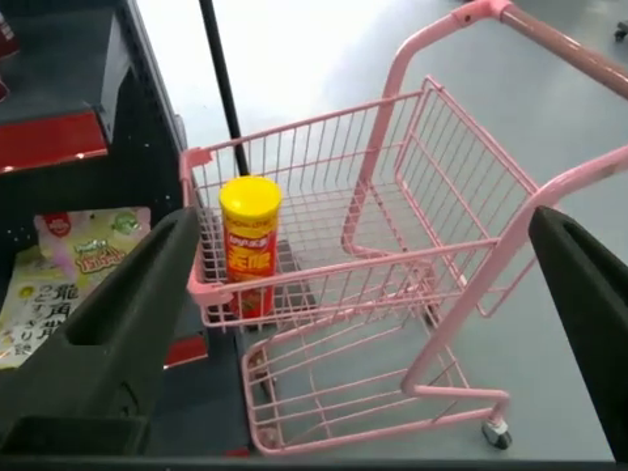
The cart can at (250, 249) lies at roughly 0.507 m from the camera.
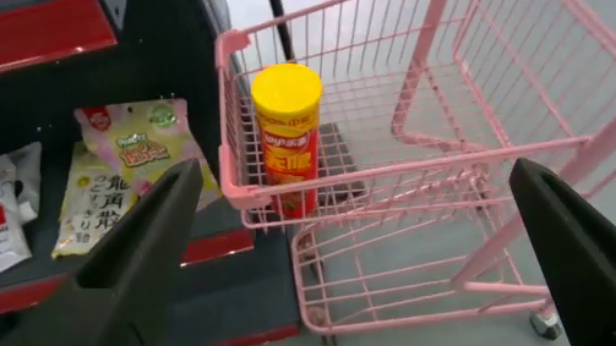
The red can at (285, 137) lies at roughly 0.406 m from the camera.
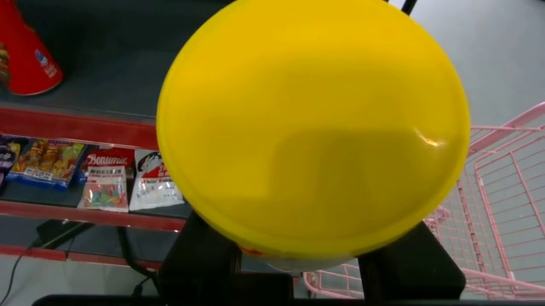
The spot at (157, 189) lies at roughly 0.729 m from the camera.
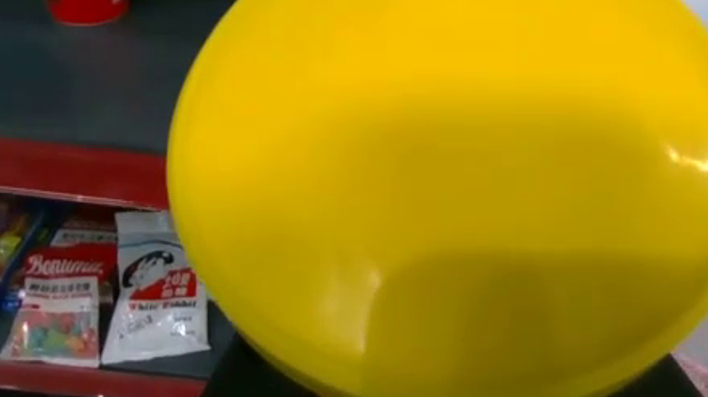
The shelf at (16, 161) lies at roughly 0.392 m from the camera.
